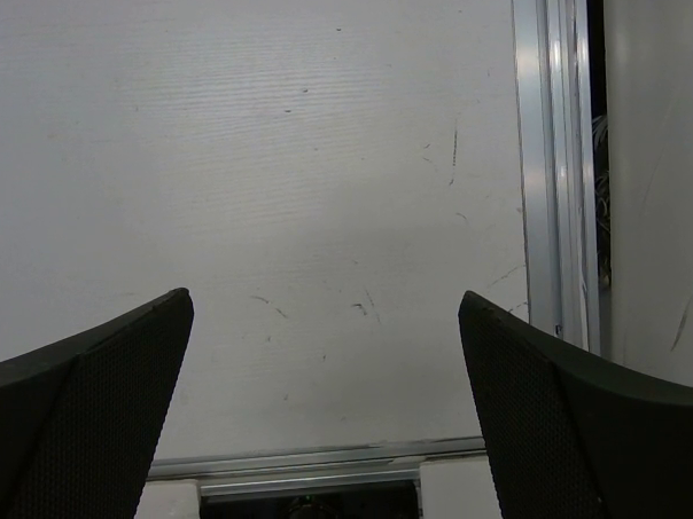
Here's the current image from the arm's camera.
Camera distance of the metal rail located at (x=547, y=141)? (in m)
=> 0.390
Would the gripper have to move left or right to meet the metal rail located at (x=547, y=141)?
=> right
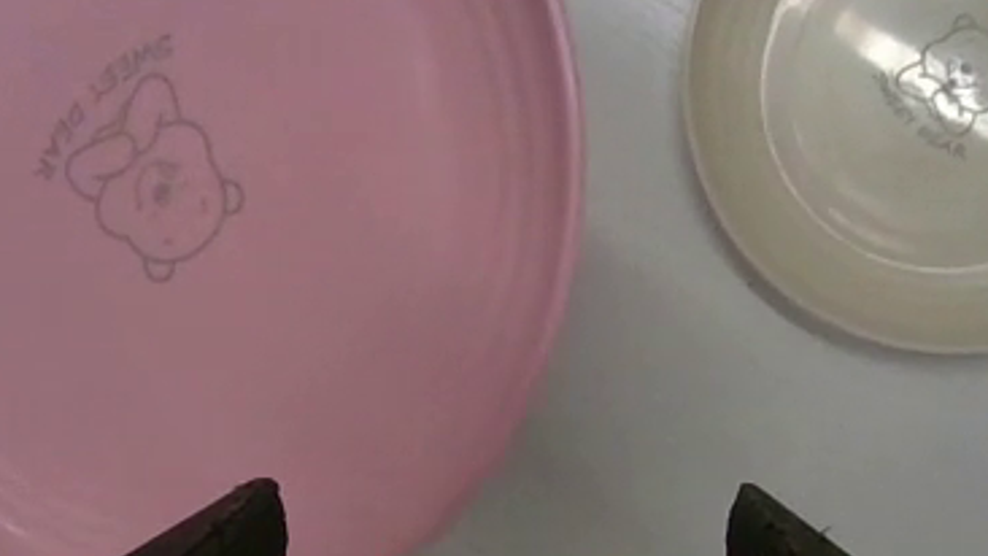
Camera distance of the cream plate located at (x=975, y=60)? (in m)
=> 0.391
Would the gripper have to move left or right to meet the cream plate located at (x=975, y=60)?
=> right
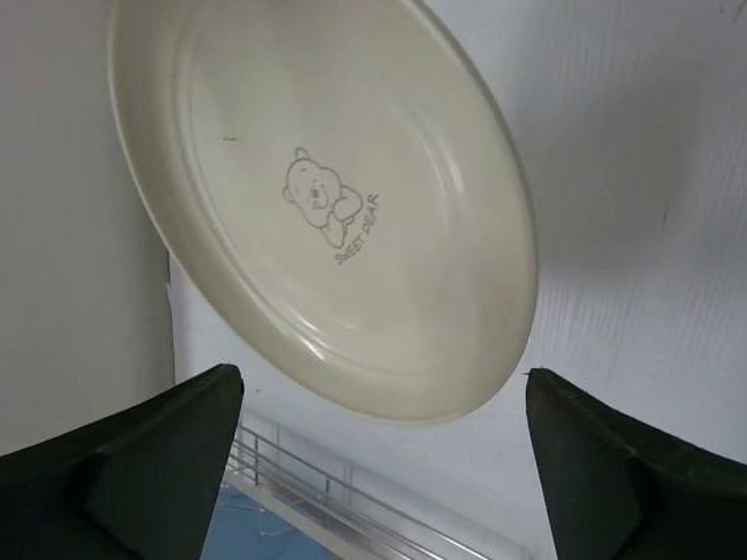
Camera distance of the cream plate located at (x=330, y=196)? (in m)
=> 0.206
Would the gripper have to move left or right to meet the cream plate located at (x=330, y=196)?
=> left
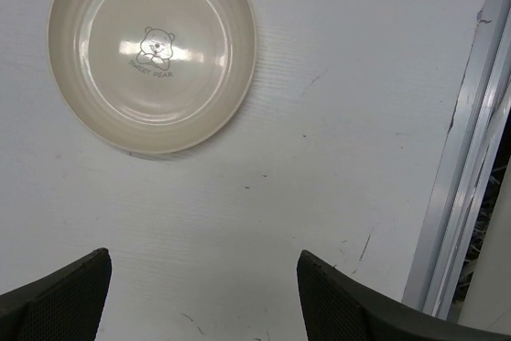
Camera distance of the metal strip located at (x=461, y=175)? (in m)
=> 0.379
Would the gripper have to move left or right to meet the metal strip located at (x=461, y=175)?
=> right
